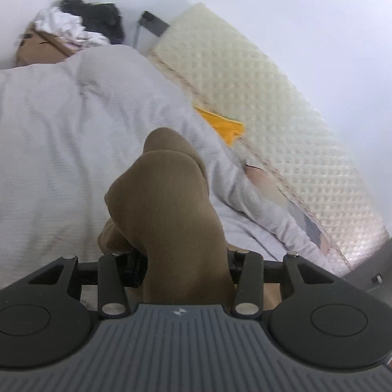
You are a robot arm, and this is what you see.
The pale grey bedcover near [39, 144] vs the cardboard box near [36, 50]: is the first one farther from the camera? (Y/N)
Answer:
N
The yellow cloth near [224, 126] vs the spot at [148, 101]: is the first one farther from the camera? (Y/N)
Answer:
Y
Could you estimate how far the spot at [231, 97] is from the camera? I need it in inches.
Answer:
38.2
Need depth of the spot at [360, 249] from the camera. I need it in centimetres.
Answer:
118.1
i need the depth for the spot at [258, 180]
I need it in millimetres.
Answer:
959
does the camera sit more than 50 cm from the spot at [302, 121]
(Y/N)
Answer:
Y
